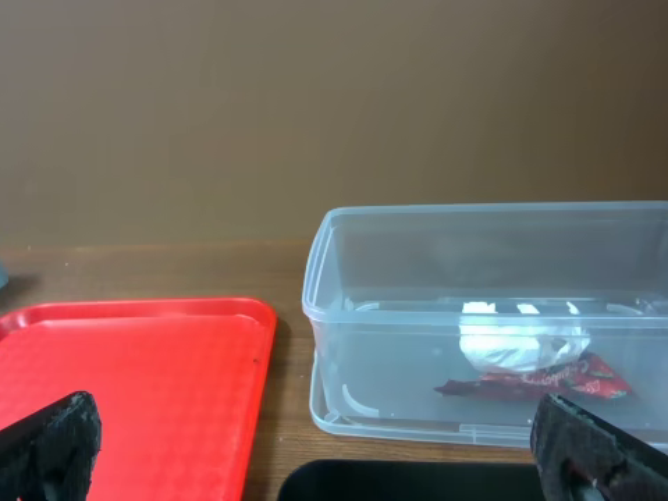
- The red tray at pixel (167,356) — left of the gripper or not? Return a boolean.
= True
- how far in front of the tool tip is the red tray at pixel (167,356), along the approach
Report lengths in inches.
= 10.6
